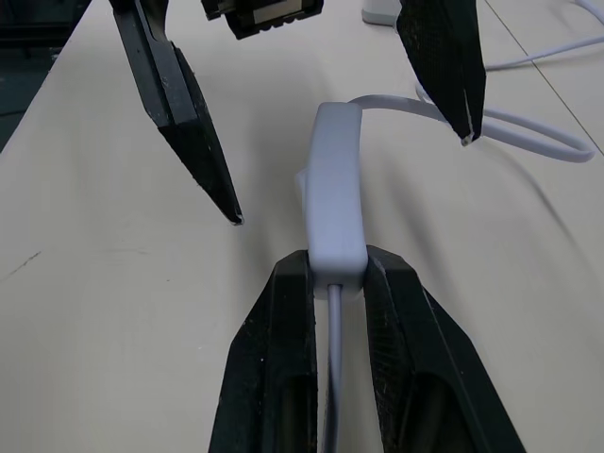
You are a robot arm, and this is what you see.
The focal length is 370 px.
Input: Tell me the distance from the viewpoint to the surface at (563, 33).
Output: 351 millimetres
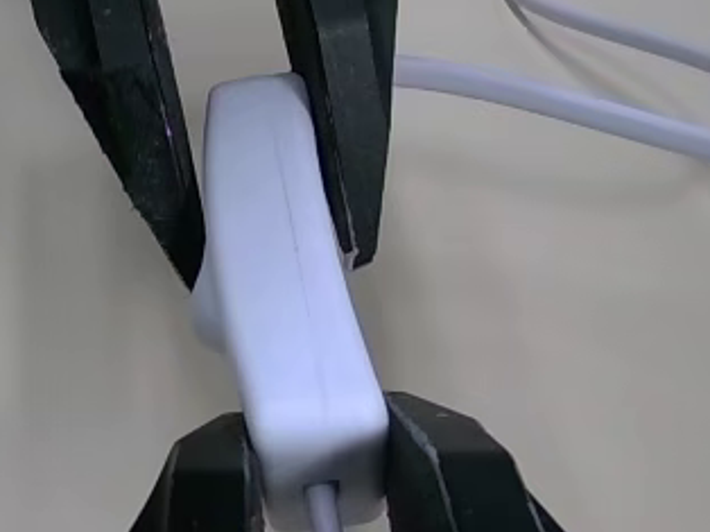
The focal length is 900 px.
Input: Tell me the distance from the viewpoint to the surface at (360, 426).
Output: 86 millimetres
